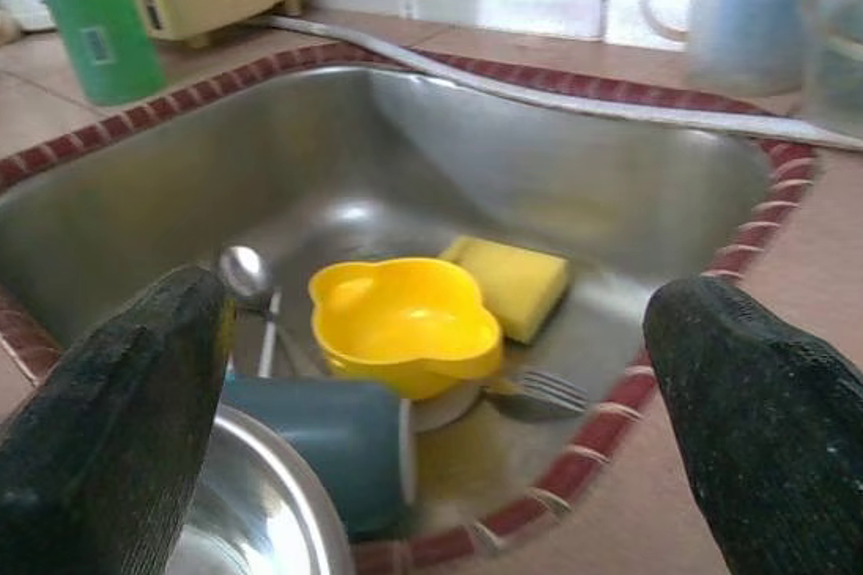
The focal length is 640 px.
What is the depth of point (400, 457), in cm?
30.2
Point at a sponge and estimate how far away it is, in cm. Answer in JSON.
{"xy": [511, 282], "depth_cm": 44.3}
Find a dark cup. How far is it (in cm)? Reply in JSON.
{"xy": [329, 430], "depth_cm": 29.6}
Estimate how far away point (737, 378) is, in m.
0.076
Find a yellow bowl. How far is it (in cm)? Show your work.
Location: (403, 315)
Edges: (313, 336), (499, 322)
Size in pixels = sqrt((499 - 313)**2 + (336 - 322)**2) = 187 px
Actual size ~ 11.2 cm
Depth = focal length * actual size / size in pixels = 640 * 11.2 / 187 = 38.3 cm
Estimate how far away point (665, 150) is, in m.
0.346
